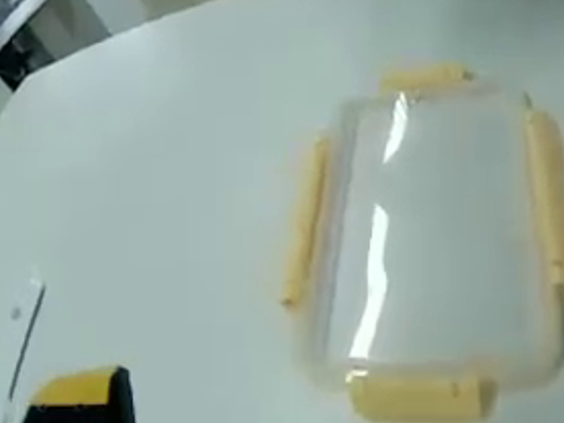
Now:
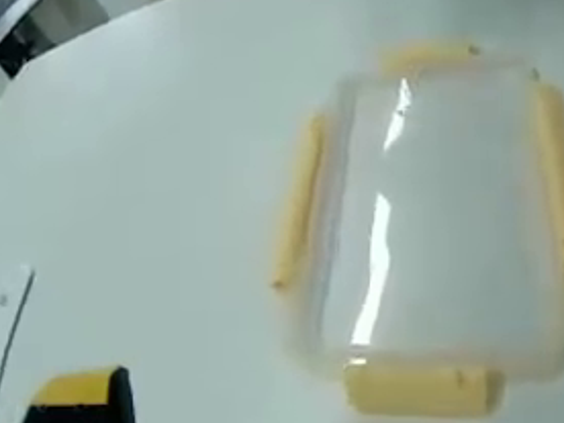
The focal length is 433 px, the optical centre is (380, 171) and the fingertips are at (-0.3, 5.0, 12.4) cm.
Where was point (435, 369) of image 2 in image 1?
[432, 380]
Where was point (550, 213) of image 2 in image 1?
[540, 234]
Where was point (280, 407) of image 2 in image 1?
[288, 416]
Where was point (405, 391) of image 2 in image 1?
[405, 400]
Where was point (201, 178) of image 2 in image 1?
[207, 198]
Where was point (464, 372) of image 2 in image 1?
[459, 383]
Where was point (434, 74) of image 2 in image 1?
[431, 97]
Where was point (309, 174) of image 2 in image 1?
[313, 198]
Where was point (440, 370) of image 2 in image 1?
[437, 381]
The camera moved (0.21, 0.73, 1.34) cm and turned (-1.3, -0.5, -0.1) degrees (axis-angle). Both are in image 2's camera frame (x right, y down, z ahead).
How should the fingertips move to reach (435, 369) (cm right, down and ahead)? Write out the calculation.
Same point in image 1: (432, 380)
Lens distortion: too large to triangulate
Depth by eye: about 17.1 cm
Right of the camera: about 2.4 cm
Down from the camera: about 8.5 cm
From the fingertips = (right, down, depth) - fingertips = (2.4, 8.5, 17.1) - (-0.3, 5.0, 12.4) = (2.7, 3.5, 4.7) cm
Would closing now pinch that exact spot? no
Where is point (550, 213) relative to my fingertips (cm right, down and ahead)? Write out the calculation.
Same point in image 1: (540, 234)
Lens distortion: too large to triangulate
Depth by eye: about 20.1 cm
Right of the camera: about 8.4 cm
Down from the camera: about 2.1 cm
From the fingertips = (right, down, depth) - fingertips = (8.4, 2.1, 20.1) - (-0.3, 5.0, 12.4) = (8.7, -2.9, 7.7) cm
Would closing now pinch that exact spot? no
